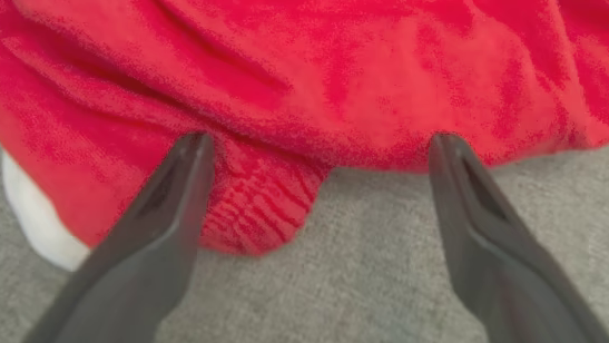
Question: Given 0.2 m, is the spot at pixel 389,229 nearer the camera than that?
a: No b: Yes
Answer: b

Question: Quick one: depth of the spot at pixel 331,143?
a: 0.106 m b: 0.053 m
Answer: a

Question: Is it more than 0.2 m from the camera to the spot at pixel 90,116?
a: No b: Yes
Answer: a

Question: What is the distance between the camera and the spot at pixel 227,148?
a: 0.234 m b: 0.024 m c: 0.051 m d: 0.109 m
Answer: d

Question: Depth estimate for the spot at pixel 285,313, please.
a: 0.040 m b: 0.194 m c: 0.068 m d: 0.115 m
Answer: d

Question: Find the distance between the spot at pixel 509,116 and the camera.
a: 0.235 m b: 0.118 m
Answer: b

